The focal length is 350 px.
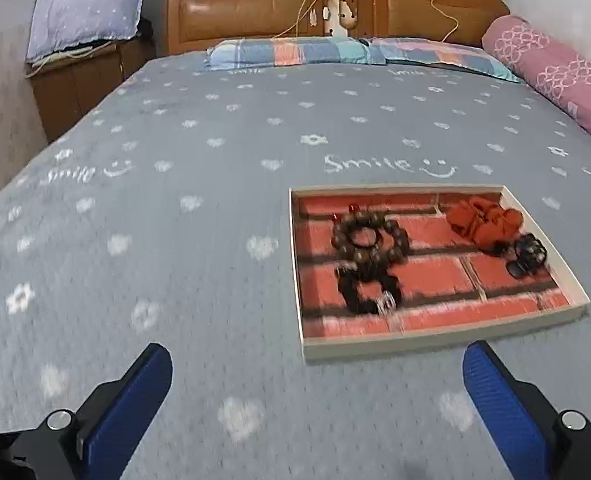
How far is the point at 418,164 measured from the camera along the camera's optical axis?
60.2 centimetres

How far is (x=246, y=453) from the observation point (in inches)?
9.70

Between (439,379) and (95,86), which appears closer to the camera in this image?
(439,379)

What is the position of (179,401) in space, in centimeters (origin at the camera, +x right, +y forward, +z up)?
(-10.5, 28.1, -14.2)

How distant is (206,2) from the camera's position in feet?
4.678

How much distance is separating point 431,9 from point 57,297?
1850 millimetres

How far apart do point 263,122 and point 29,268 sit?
562 millimetres

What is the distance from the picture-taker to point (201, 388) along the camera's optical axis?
29.1 centimetres

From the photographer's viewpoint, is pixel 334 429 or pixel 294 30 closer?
pixel 334 429

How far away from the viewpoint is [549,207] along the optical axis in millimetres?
492

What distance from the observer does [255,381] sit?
298 mm

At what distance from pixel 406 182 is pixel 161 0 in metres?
1.709

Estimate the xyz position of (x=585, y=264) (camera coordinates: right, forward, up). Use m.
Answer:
(0.412, 0.381, -0.034)

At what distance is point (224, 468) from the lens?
23.5cm

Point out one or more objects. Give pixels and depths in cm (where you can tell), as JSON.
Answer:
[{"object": "wooden headboard", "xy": [333, 5], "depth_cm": 143.5}, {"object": "black beaded bracelet", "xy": [367, 292]}, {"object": "wooden bead bracelet", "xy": [369, 239]}, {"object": "orange scrunchie", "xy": [482, 223], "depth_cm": 40.5}]

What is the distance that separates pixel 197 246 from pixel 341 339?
0.771ft

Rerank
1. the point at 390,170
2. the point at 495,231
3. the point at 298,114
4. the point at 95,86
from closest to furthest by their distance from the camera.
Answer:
1. the point at 495,231
2. the point at 390,170
3. the point at 298,114
4. the point at 95,86

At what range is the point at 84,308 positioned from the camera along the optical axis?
0.359m
